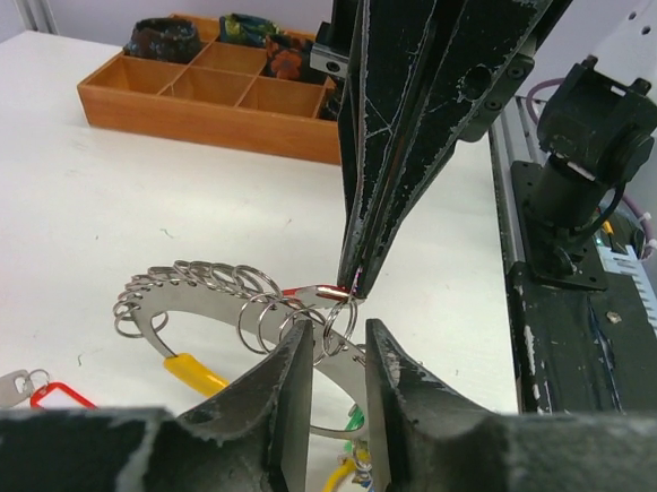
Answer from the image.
lateral correction for the key located at column 5, row 395: Left: 8.3 in.
the key located at column 5, row 395 along-axis offset from the gripper tips: 1.4 in.
sideways move to the red tag located at column 52, row 396: Left: 7.2 in.
